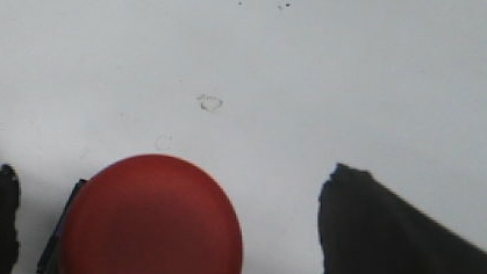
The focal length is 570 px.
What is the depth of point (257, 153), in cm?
20.9
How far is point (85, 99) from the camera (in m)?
0.199
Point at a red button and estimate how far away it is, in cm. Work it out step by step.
Location: (151, 252)
Opposite edges: (61, 251), (242, 251)
Size in the image = 242 - 61 = 181 px
Physical size ≈ 3.8 cm
Depth = focal length × physical size / size in the image = 570 × 3.8 / 181 = 12.0 cm
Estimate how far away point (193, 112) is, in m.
0.207
